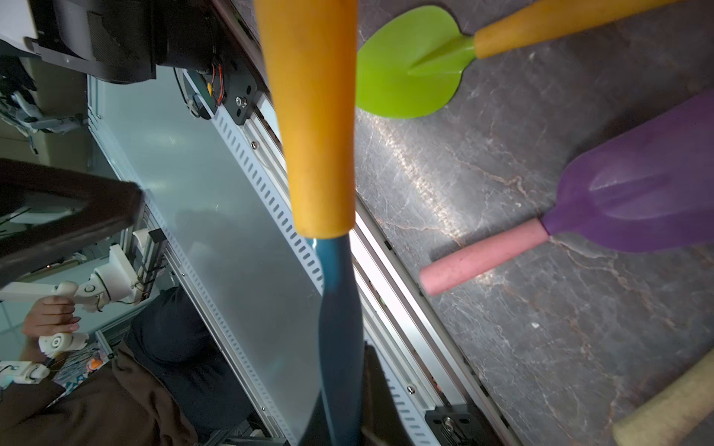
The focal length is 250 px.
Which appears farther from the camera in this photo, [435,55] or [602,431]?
[602,431]

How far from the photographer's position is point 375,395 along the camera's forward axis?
7.0cm

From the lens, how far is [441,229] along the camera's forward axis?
235mm

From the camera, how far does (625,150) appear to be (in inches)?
5.83

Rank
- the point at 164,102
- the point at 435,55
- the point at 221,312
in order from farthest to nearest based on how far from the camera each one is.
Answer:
the point at 221,312, the point at 164,102, the point at 435,55

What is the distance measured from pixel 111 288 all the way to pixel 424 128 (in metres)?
0.963

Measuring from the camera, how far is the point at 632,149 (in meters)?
0.146

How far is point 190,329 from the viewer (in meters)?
0.683

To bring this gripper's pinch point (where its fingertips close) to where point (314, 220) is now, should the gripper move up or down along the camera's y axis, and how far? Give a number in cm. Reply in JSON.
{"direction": "up", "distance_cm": 5.0}

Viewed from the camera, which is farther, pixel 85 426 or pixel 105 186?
pixel 85 426

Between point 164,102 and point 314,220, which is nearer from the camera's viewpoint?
point 314,220

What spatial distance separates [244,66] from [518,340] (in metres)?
0.395

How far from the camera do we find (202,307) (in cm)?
62.6

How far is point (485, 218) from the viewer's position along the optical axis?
0.212 meters

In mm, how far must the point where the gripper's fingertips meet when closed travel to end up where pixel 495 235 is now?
160

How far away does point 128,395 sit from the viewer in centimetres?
73.5

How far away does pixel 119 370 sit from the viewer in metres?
0.741

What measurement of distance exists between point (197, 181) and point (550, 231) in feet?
1.665

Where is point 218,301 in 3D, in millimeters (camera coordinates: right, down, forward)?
(-299, 175, 560)

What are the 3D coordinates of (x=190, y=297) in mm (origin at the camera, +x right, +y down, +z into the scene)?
(-420, 193, 652)

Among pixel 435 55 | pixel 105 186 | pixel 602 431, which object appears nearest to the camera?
pixel 105 186

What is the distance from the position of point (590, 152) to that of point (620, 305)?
110 mm

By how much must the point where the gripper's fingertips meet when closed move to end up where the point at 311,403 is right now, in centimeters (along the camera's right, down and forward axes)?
(-7.6, 27.0, 37.0)

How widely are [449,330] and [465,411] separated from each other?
3.74 inches

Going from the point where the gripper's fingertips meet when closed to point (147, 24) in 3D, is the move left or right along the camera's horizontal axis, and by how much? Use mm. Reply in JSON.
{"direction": "left", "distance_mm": 190}

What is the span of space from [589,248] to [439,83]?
0.520 ft

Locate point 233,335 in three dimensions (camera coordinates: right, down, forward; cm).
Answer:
(-27.0, 24.8, 57.0)
